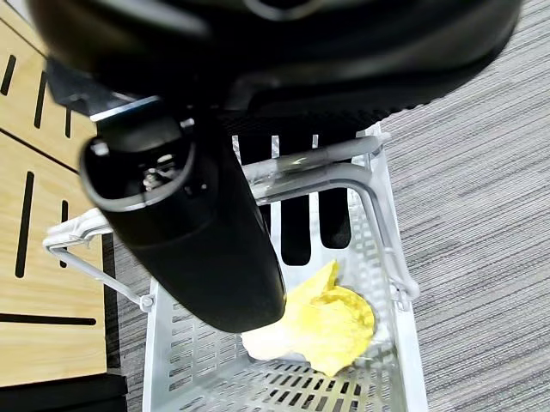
> Can you tell how far the point at (507, 134) is from the camera?
63.4 centimetres
> Can you tell how far the point at (423, 170) is from the camera?
65.7 centimetres
> Can you tell how far the point at (14, 226) is from the camera?
55.7 centimetres
> Can you tell how far the point at (346, 215) is from the camera?
12.3 centimetres
> Can you tell how far the point at (48, 221) is from the camera?
63.7 centimetres
